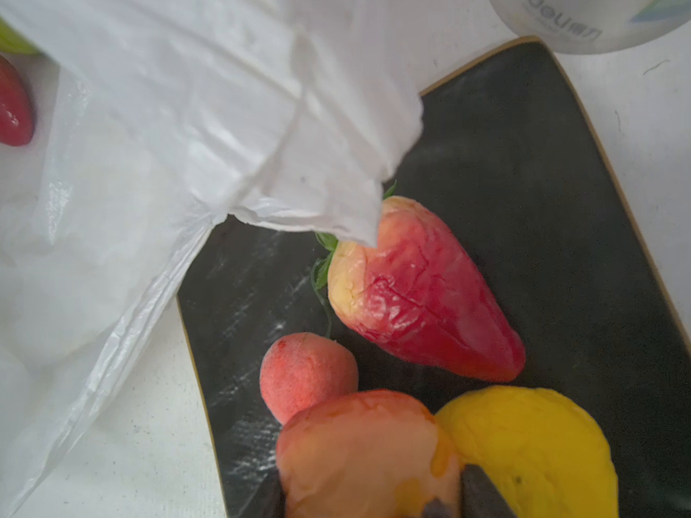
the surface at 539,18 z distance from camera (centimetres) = 14
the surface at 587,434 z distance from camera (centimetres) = 10
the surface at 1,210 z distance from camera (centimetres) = 28
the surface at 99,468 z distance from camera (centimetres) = 22
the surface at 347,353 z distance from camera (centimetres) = 15
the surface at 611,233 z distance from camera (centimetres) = 12
